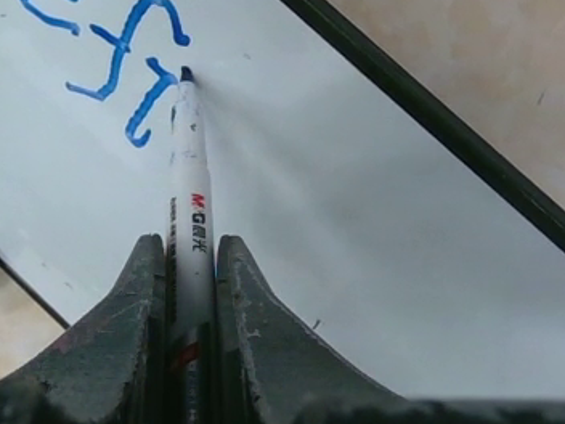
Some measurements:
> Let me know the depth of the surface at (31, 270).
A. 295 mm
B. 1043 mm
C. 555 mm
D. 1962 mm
A.
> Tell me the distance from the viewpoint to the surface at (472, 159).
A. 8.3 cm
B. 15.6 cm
B.
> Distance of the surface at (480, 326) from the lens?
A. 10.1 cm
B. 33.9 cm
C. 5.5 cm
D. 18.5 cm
D.
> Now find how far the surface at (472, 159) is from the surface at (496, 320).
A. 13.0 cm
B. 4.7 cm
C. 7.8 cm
B.
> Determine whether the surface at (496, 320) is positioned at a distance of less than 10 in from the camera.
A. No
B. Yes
B.
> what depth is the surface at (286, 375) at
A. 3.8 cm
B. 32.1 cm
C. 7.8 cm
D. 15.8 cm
C.
